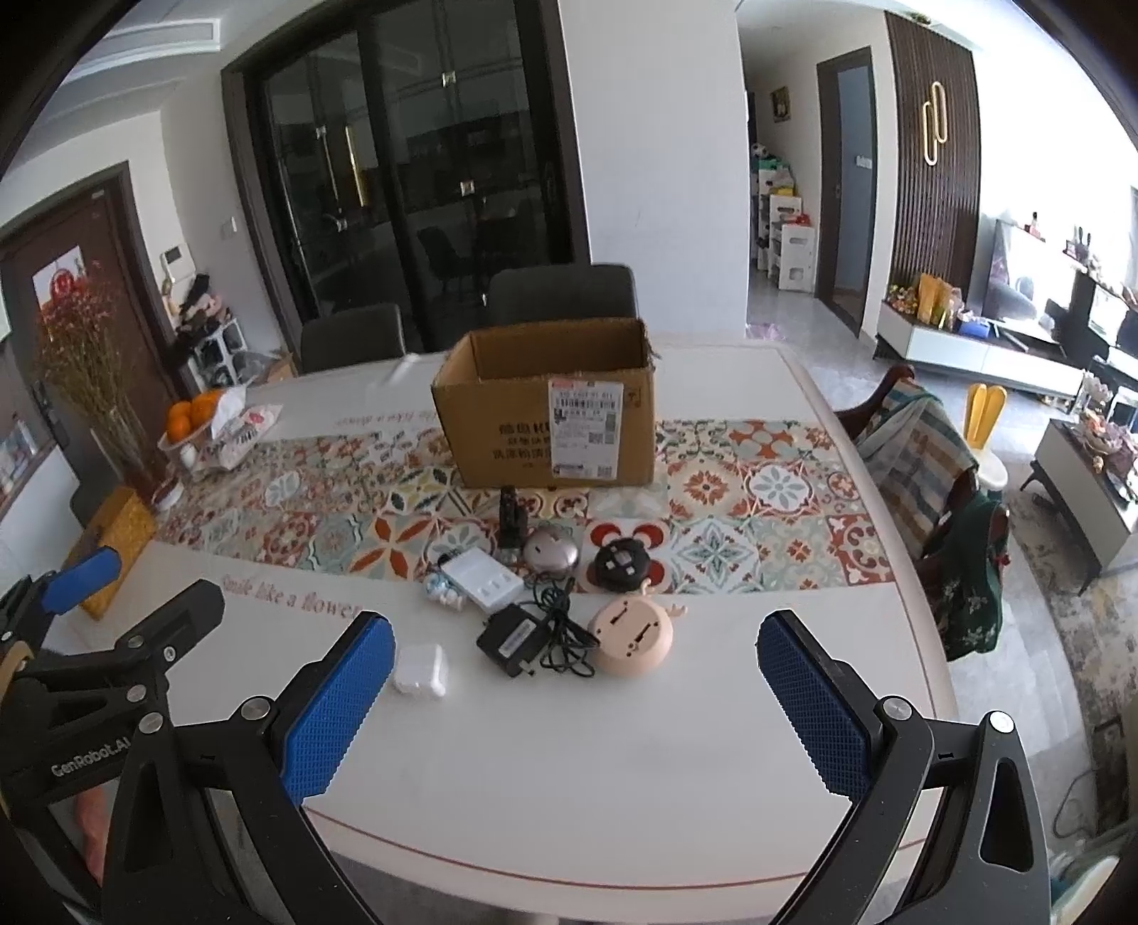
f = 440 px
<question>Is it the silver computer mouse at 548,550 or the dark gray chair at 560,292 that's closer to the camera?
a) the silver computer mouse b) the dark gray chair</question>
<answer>a</answer>
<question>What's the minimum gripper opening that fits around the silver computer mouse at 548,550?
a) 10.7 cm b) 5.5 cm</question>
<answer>b</answer>
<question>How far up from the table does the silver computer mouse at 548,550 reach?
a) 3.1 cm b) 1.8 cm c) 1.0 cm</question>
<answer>a</answer>
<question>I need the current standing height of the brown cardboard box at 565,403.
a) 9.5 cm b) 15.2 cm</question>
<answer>b</answer>
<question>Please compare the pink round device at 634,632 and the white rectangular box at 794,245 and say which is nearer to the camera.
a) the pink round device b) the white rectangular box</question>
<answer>a</answer>
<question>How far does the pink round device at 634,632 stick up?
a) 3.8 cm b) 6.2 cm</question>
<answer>a</answer>
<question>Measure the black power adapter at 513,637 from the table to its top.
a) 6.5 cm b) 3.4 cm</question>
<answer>b</answer>
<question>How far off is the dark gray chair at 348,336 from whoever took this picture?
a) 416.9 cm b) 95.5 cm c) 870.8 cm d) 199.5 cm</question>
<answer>b</answer>
